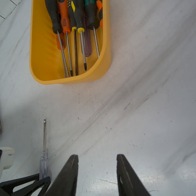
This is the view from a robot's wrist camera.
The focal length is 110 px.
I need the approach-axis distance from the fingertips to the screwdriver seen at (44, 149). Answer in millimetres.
124 mm from the fingertips.
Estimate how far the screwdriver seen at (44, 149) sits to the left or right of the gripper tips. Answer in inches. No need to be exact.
Approximately 5 in left.
